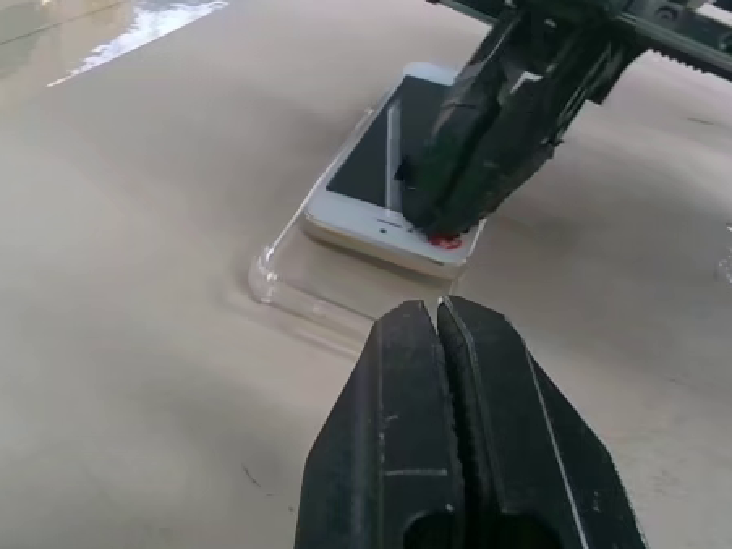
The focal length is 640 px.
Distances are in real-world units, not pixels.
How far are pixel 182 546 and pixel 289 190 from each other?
0.124m

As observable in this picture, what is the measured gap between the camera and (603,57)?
0.188 m

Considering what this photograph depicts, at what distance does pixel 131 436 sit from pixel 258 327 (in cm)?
4.5

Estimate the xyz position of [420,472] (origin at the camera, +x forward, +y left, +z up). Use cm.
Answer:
(6.1, -0.5, -1.9)

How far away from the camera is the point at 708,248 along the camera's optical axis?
25.7cm

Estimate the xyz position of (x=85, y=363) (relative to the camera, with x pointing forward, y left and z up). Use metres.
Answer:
(0.152, 0.067, -0.021)

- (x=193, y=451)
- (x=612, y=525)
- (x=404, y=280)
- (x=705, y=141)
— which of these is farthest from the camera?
(x=705, y=141)

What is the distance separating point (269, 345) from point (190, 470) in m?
0.042

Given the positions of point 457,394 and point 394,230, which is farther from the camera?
point 394,230

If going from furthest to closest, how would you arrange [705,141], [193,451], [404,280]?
[705,141] → [404,280] → [193,451]

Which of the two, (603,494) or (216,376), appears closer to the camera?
(603,494)

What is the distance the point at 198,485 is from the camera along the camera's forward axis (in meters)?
0.134

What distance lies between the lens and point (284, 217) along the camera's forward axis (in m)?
0.206

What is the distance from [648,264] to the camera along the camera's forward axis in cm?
23.7

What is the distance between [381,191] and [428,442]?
15.9 cm

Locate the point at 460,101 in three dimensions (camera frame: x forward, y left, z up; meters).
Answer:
(0.200, -0.029, 0.054)

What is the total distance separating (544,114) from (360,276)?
0.073 metres

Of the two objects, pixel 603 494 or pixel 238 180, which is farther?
pixel 238 180

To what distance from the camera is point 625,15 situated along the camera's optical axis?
179mm

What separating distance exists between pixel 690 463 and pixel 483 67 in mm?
131

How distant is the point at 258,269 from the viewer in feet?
0.617

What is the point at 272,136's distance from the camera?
240 mm

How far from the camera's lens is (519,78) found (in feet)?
0.654
